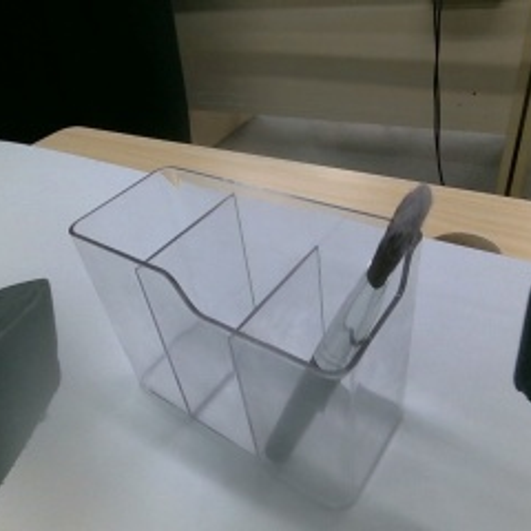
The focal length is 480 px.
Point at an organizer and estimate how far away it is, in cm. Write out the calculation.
Pixel: (224, 262)
Opposite edges: (109, 201), (401, 394)
Apparent size = √((401 − 109)² + (394 − 201)²) = 350 px
True size ≈ 14.8 cm
Depth = focal length × true size ÷ apparent size = 480 × 14.8 ÷ 350 = 20.3 cm
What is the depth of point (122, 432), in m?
0.23
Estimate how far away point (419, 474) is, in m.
0.20
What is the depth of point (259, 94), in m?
1.62
